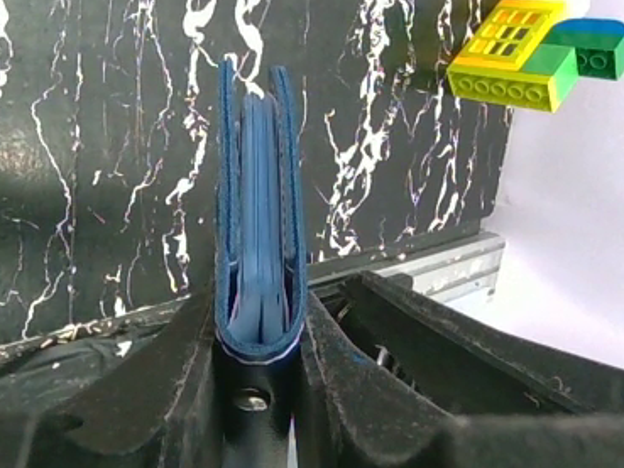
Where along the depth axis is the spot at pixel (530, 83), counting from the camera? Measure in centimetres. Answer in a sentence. The spot at pixel (530, 83) appears at a camera distance of 55.6 centimetres.
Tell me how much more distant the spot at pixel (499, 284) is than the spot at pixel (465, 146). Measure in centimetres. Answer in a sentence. How much farther the spot at pixel (499, 284) is than the spot at pixel (465, 146) from the camera: 13.9 centimetres.
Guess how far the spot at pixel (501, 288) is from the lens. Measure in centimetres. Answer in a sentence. Relative to the camera, the spot at pixel (501, 288) sits at a depth of 80.8 centimetres.
